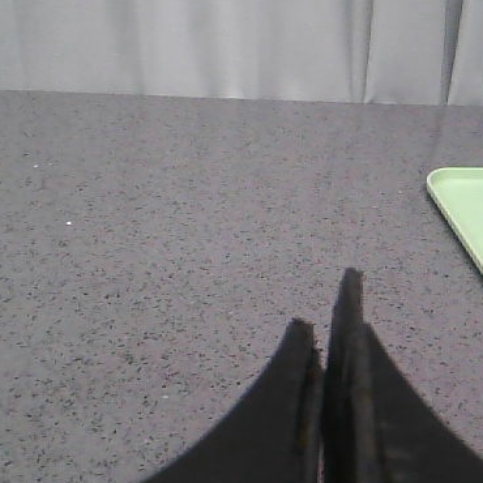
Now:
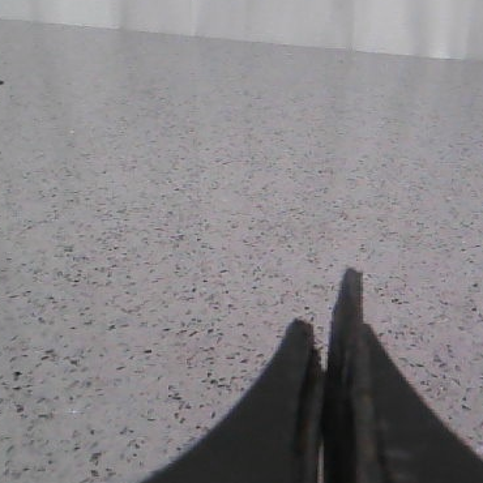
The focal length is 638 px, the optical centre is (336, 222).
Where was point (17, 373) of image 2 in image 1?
out of view
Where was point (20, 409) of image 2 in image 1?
out of view
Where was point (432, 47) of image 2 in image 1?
[224, 87]
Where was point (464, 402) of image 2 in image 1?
out of view
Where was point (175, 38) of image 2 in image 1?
out of view
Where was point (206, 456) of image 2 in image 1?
on the gripper
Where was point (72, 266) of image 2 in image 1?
out of view
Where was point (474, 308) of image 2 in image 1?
hidden
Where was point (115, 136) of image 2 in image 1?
out of view
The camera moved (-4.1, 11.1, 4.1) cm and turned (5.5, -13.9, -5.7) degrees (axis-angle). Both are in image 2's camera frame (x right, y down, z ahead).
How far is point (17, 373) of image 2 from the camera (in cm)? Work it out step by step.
Same point in image 1: out of view, so can't triangulate
Estimated depth ≈ 21.8 cm
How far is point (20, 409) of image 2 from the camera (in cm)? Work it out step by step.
Same point in image 1: out of view, so can't triangulate
Estimated depth ≈ 20.4 cm
